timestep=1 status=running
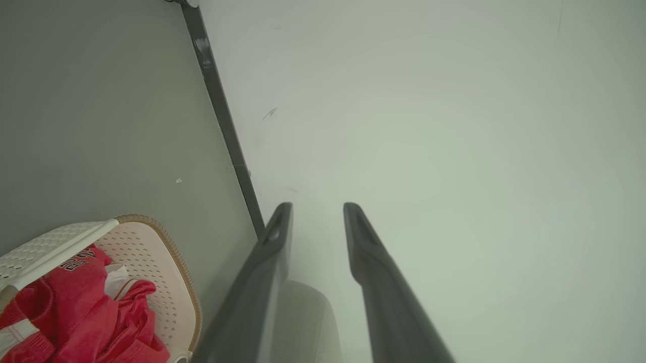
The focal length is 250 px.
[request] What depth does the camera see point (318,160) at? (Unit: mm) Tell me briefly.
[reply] 798 mm, roughly.
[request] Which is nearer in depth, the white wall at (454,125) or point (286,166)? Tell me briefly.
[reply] The white wall at (454,125), it seems.
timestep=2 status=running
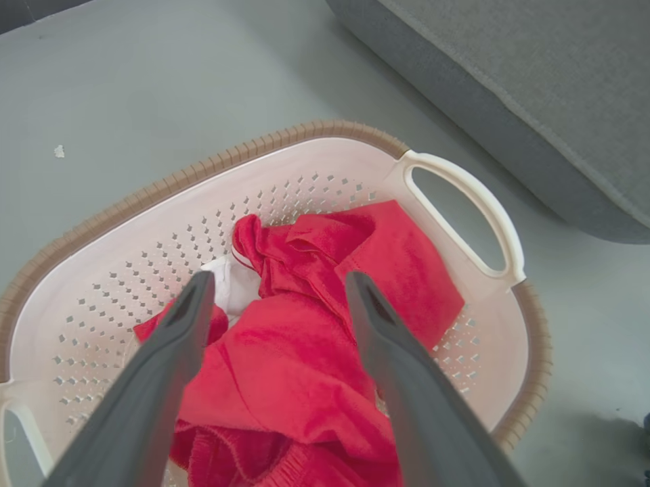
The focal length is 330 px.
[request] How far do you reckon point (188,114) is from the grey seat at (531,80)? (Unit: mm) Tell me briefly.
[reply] ~382 mm
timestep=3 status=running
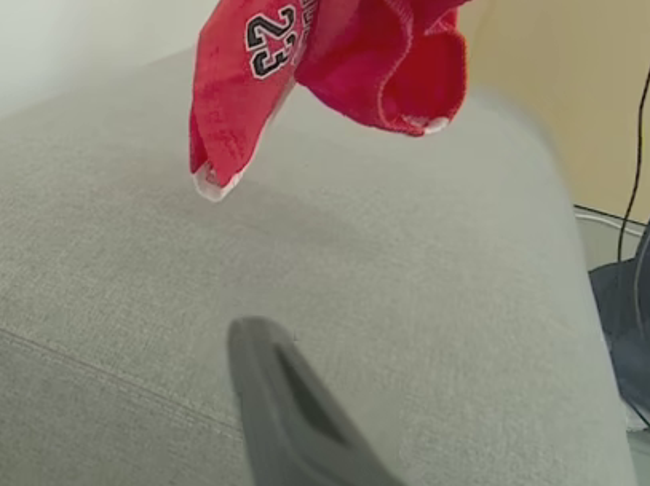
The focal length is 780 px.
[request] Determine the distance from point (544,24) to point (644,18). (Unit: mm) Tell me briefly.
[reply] Looks like 162 mm.
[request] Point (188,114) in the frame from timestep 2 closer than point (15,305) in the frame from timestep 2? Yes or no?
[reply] no
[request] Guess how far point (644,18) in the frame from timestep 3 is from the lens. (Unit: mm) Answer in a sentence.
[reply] I'd estimate 1620 mm.
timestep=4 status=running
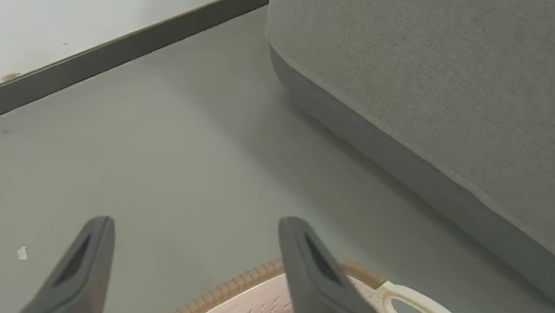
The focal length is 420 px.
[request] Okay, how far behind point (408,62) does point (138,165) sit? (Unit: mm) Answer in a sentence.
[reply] Depth difference is 118 mm.
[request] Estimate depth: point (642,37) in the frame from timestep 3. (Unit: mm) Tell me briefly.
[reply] Maybe 1639 mm.
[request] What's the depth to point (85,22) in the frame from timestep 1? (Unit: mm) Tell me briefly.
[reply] 398 mm.
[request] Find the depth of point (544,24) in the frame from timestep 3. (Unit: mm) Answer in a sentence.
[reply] I'd estimate 1631 mm.
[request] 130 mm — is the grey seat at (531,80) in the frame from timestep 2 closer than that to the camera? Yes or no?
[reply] no
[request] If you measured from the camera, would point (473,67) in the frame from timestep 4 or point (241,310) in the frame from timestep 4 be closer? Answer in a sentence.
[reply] The closer one is point (241,310) in the frame from timestep 4.
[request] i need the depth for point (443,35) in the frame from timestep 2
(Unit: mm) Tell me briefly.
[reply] 346 mm from the camera.
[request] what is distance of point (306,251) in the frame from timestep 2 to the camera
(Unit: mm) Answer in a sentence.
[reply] The depth is 264 mm.
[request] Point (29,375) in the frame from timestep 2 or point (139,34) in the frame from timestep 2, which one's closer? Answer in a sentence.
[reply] It looks like point (29,375) in the frame from timestep 2 is nearer.
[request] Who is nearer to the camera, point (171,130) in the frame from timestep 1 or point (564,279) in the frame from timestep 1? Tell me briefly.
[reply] Closer: point (171,130) in the frame from timestep 1
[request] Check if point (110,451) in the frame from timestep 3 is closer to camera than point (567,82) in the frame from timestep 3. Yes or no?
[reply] yes
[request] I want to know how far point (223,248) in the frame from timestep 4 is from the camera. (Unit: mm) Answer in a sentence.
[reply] I'd say 495 mm.
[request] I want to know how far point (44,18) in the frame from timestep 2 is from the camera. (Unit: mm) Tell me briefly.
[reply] About 456 mm from the camera.
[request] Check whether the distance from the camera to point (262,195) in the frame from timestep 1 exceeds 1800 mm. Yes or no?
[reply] no
